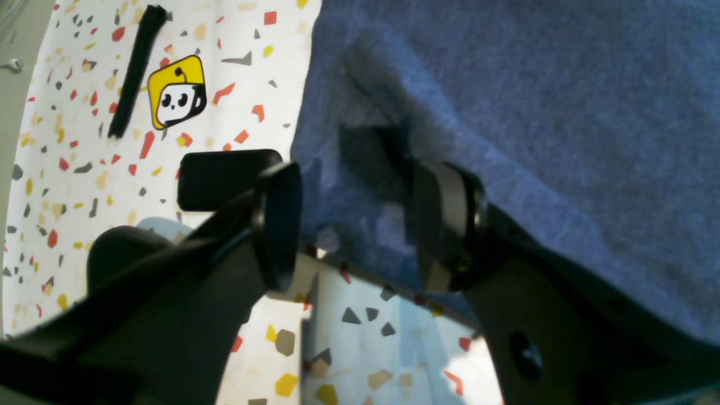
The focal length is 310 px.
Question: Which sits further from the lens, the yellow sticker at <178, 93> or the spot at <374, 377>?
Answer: The yellow sticker at <178, 93>.

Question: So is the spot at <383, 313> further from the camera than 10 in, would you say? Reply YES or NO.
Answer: NO.

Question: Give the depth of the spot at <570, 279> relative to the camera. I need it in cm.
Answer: About 6.2 cm.

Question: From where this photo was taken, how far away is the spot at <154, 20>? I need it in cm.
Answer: About 22.2 cm.

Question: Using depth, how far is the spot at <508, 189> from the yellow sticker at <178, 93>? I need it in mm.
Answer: About 219 mm.

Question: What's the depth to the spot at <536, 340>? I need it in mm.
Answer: About 68 mm.

